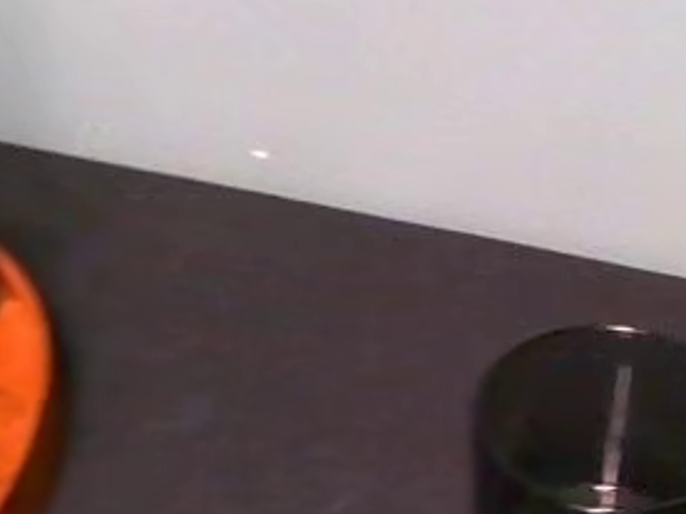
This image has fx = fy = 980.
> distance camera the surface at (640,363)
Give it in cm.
Looks like 24.6 cm.
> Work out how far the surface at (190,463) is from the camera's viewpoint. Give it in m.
Around 0.304 m.
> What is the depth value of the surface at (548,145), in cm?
It's about 37.6 cm away.
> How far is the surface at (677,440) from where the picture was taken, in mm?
I'd say 245 mm.
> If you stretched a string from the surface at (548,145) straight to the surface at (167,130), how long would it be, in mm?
I get 180 mm.
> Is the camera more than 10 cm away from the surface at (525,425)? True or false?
true
